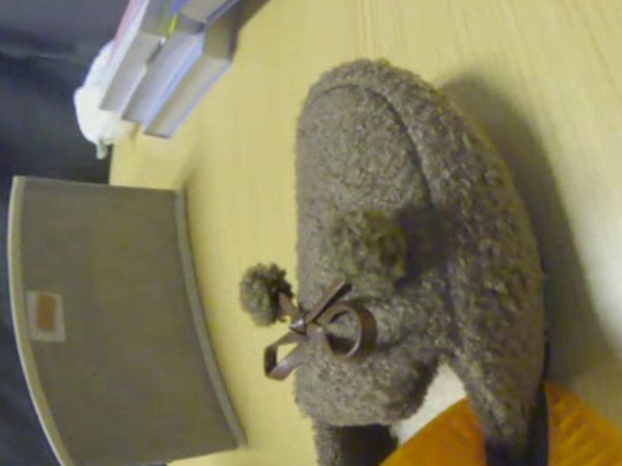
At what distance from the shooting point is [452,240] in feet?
0.418

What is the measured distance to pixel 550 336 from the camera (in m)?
0.154

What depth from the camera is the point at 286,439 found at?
1.008 feet

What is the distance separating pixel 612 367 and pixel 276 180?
242 mm

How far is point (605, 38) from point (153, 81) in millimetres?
433

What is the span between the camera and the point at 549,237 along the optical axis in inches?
6.18

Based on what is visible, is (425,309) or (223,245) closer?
(425,309)

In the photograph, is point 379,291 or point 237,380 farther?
point 237,380

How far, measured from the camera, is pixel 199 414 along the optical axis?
0.371 m

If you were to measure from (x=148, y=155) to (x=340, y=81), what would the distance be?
50.4 centimetres

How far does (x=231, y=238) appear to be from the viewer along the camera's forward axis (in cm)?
36.6

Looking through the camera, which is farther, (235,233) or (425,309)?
(235,233)

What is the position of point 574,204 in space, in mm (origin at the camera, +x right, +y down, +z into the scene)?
(95, -12, 149)

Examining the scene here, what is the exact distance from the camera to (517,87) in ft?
0.564

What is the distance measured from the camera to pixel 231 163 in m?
0.378

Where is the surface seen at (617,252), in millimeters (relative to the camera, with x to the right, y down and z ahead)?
(104, 9, 135)

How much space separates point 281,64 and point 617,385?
0.321 meters

